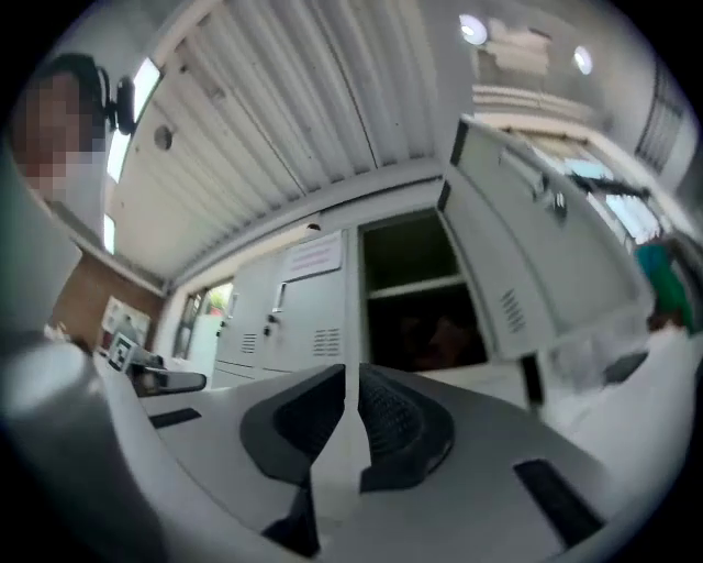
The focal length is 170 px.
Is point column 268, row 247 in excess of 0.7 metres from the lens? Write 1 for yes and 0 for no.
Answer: 1
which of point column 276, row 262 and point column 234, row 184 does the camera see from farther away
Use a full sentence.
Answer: Seen from the camera, of point column 276, row 262 and point column 234, row 184 the further one is point column 234, row 184.
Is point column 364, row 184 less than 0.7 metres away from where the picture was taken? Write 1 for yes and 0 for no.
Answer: 0
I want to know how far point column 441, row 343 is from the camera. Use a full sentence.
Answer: Point column 441, row 343 appears at a camera distance of 0.33 metres.
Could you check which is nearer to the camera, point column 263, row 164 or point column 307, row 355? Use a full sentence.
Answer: Out of point column 263, row 164 and point column 307, row 355, closest to the camera is point column 307, row 355.
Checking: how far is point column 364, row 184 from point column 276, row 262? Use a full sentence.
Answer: The distance of point column 364, row 184 from point column 276, row 262 is about 1.06 metres.
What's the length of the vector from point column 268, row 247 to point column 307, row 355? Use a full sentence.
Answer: The Euclidean distance from point column 268, row 247 to point column 307, row 355 measures 1.69 metres.
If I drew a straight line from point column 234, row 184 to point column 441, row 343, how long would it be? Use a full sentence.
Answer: As the crow flies, point column 234, row 184 to point column 441, row 343 is 2.07 metres.
